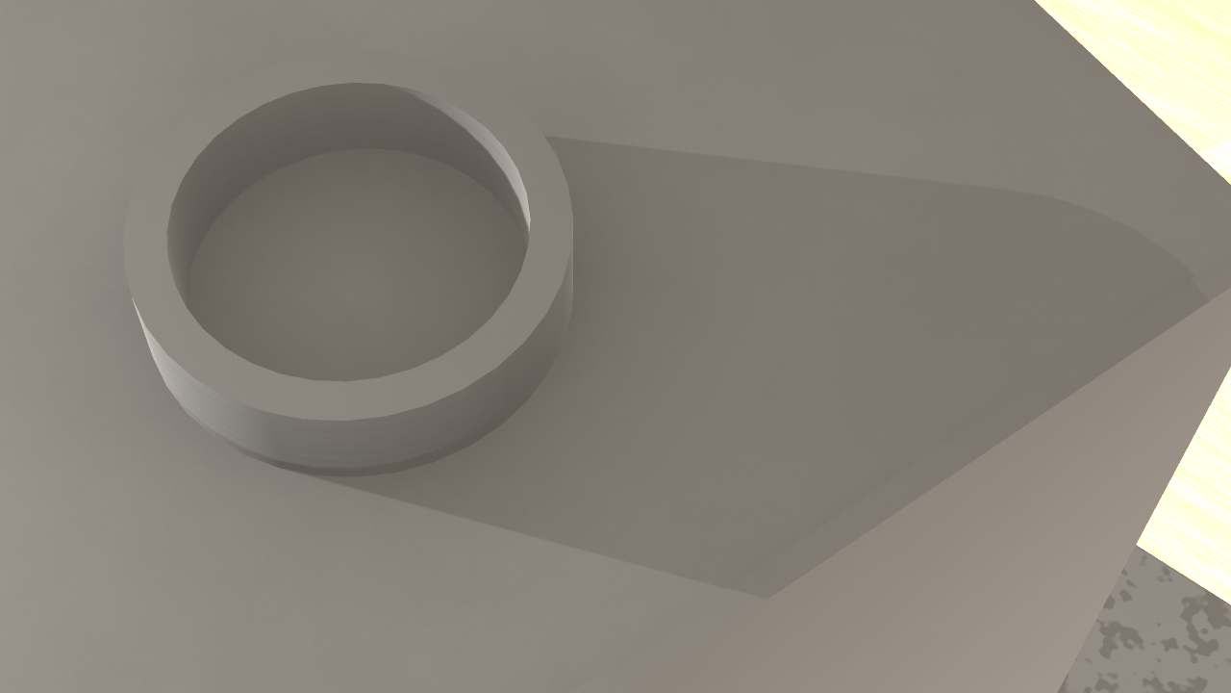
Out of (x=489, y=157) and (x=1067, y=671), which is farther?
(x=1067, y=671)

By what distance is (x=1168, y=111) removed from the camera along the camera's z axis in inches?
66.94

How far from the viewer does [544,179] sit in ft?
1.418

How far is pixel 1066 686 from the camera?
2.446 feet

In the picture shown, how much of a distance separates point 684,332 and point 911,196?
0.209 ft

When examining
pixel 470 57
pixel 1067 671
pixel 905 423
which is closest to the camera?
pixel 905 423

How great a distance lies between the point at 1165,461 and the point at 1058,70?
116mm

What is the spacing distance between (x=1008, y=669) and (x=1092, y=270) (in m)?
0.193

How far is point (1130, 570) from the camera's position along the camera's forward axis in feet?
2.527

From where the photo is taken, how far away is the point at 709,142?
0.468 meters

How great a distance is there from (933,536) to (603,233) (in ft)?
0.327

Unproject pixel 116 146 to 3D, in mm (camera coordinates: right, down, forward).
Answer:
(-114, -46, 465)

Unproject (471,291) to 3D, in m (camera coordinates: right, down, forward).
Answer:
(-0.032, -0.012, 0.446)

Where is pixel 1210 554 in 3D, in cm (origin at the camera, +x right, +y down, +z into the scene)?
(43.6, 15.3, 148.7)

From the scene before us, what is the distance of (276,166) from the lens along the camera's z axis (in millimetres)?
461

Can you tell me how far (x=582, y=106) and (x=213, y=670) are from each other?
0.158 m

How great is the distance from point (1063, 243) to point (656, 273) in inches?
3.61

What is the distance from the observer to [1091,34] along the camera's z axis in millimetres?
1742

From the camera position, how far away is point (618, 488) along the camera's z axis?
1.382 ft

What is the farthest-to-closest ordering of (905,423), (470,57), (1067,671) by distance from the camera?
(1067,671) → (470,57) → (905,423)

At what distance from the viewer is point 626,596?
409mm

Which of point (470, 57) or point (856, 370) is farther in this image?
point (470, 57)
